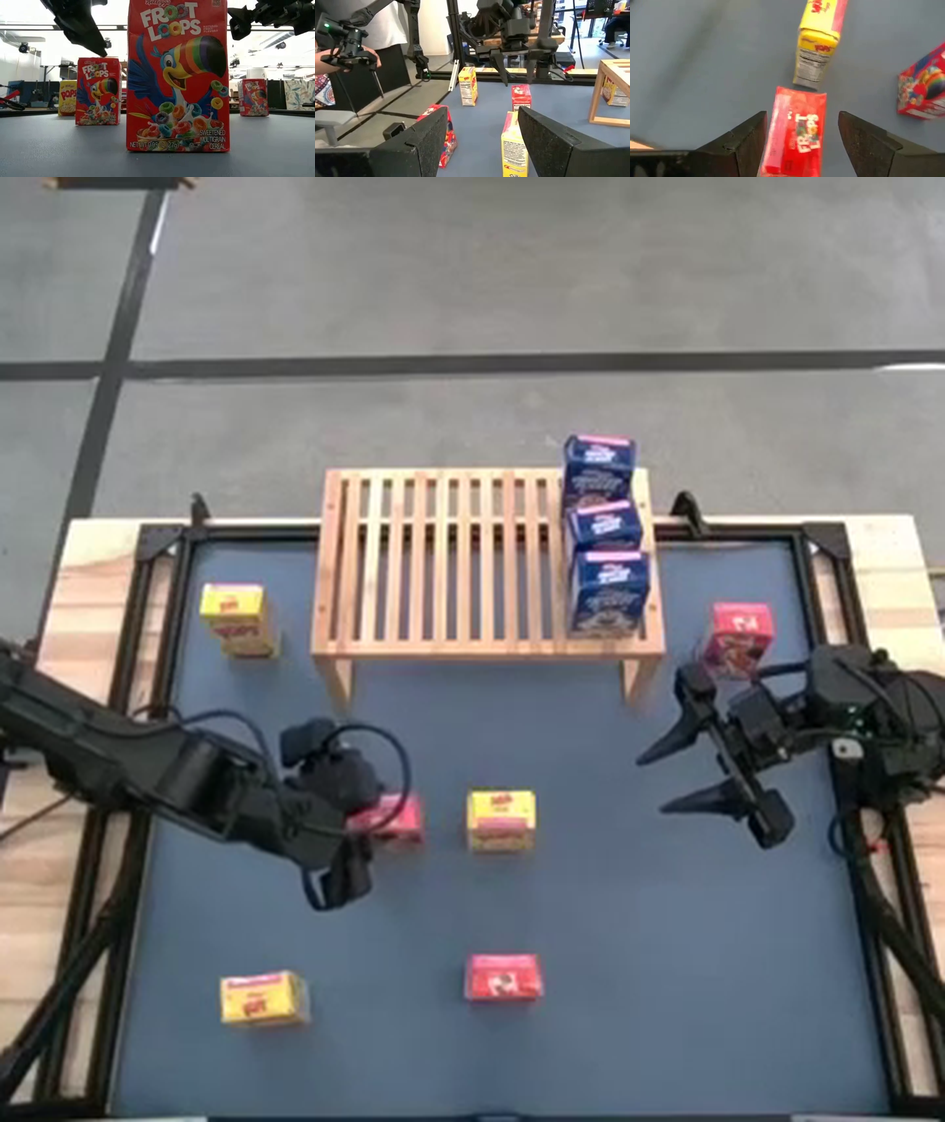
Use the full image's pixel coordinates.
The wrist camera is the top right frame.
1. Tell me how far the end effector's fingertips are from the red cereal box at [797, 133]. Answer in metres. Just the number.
0.021
